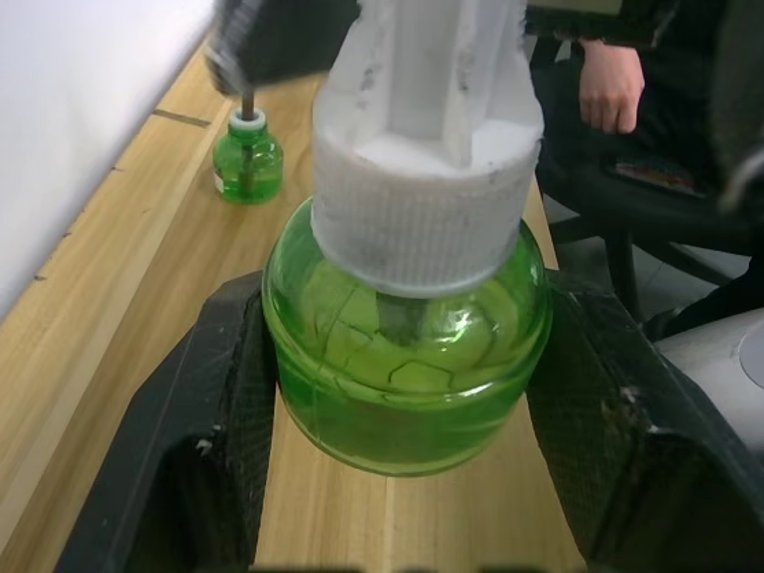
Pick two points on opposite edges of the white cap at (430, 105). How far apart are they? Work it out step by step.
Physical size ≈ 2.4 cm
Endpoints: (316, 104), (538, 107)
Apparent size = sqrt((538 - 316)^2 + (107 - 104)^2) = 222 px
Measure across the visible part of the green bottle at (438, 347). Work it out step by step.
Physical size ≈ 3.6 cm
Endpoints: (271, 329), (538, 358)
Apparent size = sqrt((538 - 271)^2 + (358 - 329)^2) = 269 px
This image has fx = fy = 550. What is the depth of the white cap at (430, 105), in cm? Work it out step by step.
Depth = focal length * physical size / apparent size = 550 * 2.4 / 222 = 5.9 cm
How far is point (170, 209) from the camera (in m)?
0.34
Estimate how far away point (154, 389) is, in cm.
6.4
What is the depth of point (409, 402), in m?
0.07
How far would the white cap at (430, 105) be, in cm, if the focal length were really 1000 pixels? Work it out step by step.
Depth = focal length * physical size / apparent size = 1000 * 2.4 / 222 = 10.8 cm
